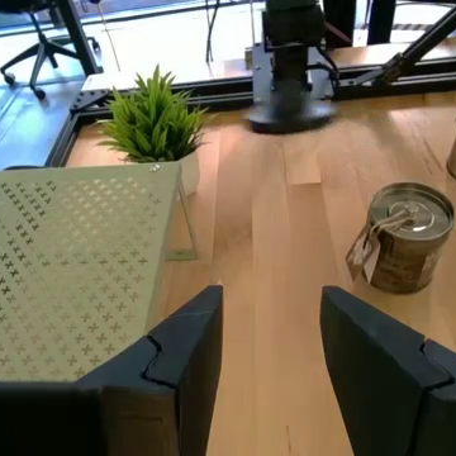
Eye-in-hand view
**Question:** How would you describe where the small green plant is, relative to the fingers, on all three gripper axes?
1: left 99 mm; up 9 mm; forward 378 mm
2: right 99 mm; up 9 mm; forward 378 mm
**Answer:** 1: left 99 mm; up 9 mm; forward 378 mm

